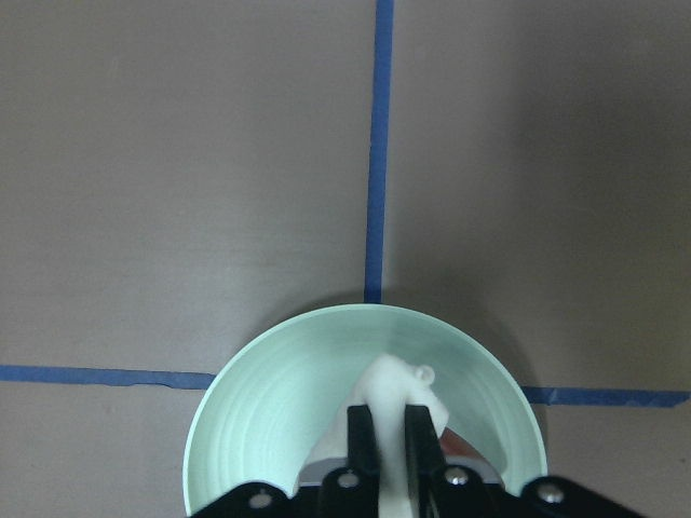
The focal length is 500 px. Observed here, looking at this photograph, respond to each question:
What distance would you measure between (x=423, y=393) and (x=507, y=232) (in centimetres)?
14.7

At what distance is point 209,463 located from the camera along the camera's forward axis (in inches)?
11.00

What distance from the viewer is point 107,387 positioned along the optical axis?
299 millimetres

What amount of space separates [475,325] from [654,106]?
0.157m

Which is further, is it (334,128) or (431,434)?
(334,128)

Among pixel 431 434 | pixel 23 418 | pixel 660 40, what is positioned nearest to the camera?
pixel 431 434

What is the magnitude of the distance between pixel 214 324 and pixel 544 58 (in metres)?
0.240

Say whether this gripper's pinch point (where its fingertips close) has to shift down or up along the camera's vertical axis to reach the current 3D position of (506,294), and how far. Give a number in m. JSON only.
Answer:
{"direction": "up", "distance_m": 0.039}

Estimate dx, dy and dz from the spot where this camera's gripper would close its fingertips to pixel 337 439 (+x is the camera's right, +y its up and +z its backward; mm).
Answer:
(-16, -1, -3)

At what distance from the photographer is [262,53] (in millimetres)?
282

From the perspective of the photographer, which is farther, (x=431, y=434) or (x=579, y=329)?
(x=579, y=329)

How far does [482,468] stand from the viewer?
0.409 ft

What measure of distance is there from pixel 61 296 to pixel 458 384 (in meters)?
0.238

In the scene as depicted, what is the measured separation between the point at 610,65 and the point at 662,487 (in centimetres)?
24.4

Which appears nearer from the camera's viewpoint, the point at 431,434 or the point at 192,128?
the point at 431,434

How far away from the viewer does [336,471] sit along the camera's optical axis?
0.118 meters

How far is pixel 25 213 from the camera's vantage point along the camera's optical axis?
0.293 meters

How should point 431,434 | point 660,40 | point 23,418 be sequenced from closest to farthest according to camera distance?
point 431,434 → point 660,40 → point 23,418

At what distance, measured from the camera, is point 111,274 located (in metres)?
0.294

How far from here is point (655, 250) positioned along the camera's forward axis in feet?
0.924

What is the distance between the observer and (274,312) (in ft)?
0.959

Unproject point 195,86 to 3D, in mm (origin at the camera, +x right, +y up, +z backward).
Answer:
(-87, 99, -285)

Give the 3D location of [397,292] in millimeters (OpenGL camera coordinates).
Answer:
(28, -18, -288)

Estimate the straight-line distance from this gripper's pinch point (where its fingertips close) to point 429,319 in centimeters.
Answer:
10.7

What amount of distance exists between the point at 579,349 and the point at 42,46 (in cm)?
35.3

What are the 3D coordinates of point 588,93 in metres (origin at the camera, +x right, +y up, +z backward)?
(0.133, 0.093, -0.277)

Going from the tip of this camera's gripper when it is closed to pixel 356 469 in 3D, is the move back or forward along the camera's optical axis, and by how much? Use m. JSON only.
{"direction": "back", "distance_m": 0.042}
